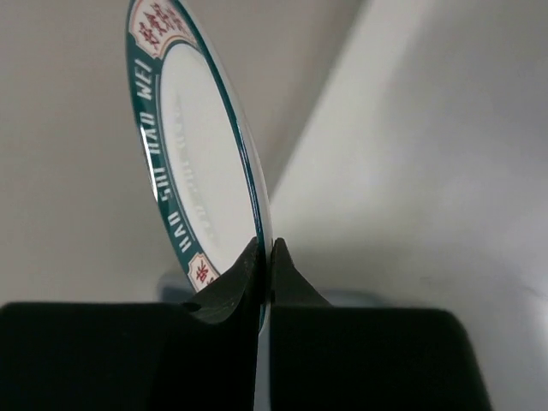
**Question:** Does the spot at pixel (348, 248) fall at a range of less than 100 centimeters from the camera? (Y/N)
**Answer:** Y.

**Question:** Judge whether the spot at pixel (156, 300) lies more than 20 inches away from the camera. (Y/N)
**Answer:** Y.

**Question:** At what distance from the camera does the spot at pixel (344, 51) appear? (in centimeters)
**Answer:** 48.5 centimeters.

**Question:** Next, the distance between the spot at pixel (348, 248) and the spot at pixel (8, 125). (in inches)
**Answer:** 16.9 inches.

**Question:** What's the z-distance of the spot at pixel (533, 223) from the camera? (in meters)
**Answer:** 0.286 meters.

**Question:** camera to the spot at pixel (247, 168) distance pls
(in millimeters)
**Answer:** 125 millimeters.

